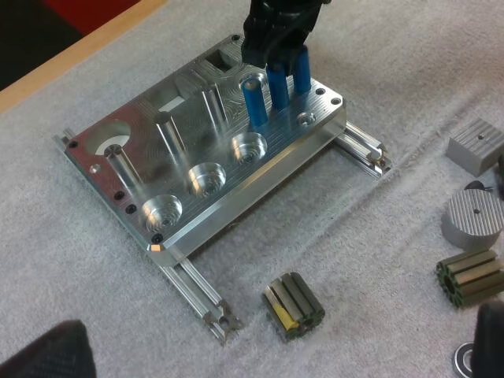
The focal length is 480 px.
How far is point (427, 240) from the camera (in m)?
0.430
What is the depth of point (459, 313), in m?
0.391
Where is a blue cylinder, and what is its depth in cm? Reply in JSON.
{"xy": [253, 92], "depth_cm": 43.4}
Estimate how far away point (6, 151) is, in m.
0.574
